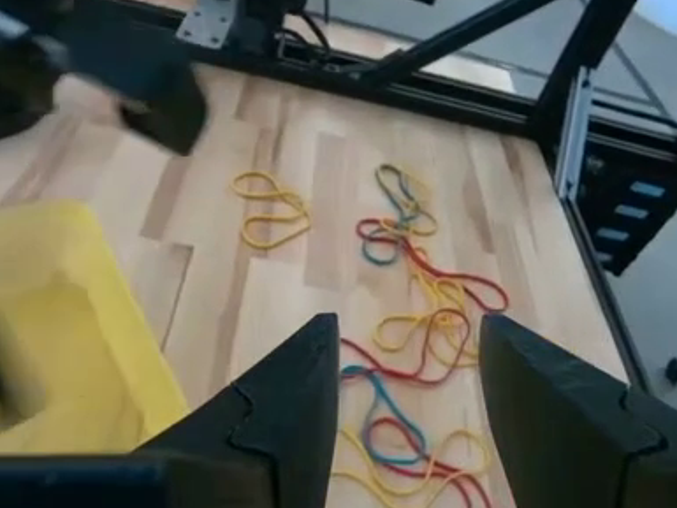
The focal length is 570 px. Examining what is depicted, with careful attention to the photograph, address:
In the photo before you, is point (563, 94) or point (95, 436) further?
point (563, 94)

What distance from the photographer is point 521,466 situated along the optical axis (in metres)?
0.09

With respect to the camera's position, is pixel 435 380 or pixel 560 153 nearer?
pixel 435 380

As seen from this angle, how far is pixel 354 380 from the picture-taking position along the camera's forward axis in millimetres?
399

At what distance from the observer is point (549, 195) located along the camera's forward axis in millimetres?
621

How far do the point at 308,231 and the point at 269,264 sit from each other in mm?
55

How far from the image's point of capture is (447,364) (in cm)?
42.6

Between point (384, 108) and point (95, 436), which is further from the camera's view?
point (384, 108)

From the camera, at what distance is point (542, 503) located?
79mm

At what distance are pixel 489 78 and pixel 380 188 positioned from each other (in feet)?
1.06

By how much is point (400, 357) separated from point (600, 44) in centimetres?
43.5

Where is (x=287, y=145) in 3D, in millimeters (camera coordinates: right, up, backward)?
(-50, 109, -570)

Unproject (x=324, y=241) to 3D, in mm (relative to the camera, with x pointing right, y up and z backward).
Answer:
(-11, 11, -486)

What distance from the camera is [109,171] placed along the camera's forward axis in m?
0.48

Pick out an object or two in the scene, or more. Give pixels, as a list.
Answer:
- scattered bands [408,331]

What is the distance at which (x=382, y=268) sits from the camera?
18.97 inches

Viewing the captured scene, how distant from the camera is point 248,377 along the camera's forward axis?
79mm

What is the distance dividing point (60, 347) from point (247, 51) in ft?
1.31
